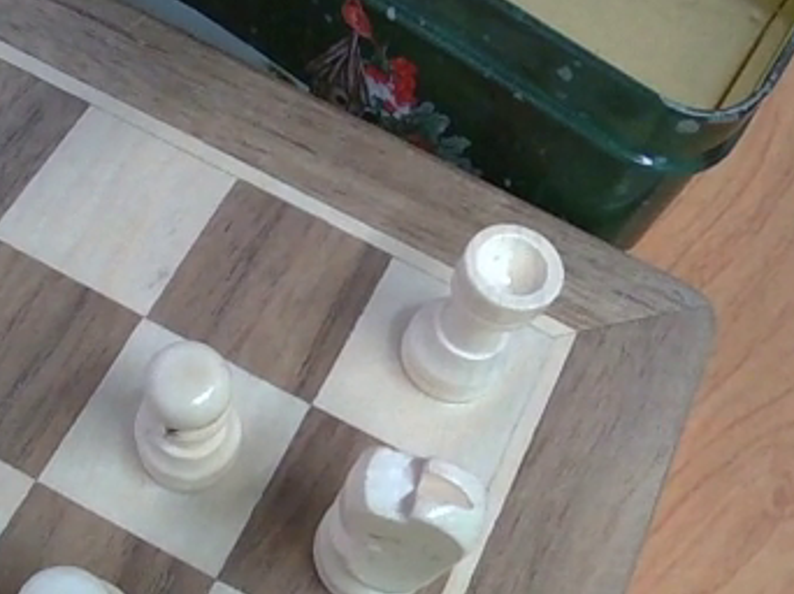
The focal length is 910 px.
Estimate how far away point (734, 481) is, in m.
0.171
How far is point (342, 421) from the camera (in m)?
0.141
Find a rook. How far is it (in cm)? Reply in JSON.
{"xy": [477, 312], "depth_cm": 12.2}
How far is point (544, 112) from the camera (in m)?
0.145
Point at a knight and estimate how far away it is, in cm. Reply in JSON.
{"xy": [400, 523], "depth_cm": 9.9}
